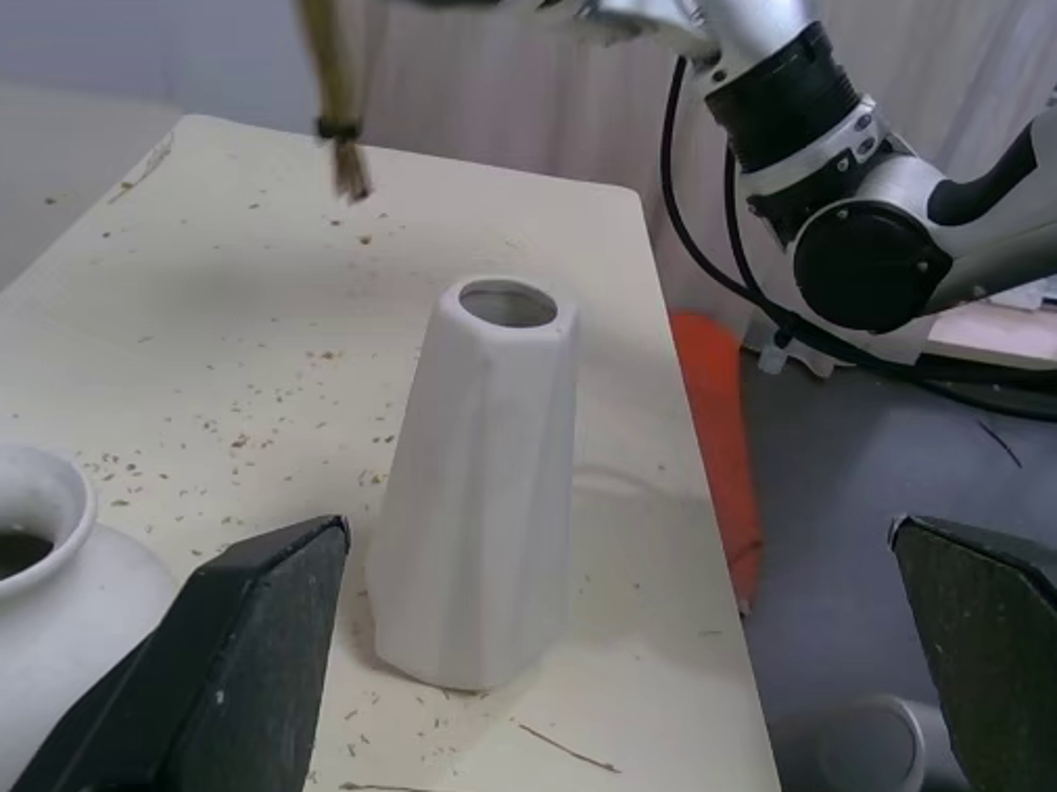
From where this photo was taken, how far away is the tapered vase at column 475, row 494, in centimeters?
25.1 centimeters
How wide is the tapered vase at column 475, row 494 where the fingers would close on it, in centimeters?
5.8 centimeters
